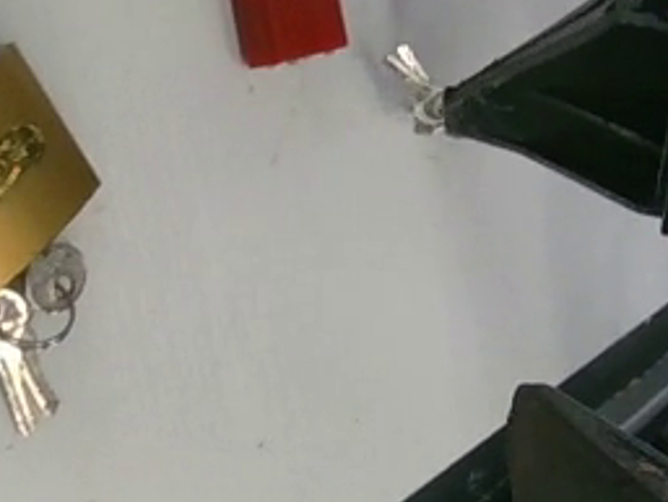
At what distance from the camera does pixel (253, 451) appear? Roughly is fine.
34 cm.
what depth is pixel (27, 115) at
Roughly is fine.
That's 25 cm.
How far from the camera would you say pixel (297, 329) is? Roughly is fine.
35 cm from the camera.
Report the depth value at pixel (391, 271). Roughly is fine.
About 39 cm.
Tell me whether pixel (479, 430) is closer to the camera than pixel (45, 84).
No
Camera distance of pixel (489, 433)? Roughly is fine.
It's 45 cm away.
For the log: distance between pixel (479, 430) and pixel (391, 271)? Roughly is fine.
approx 10 cm
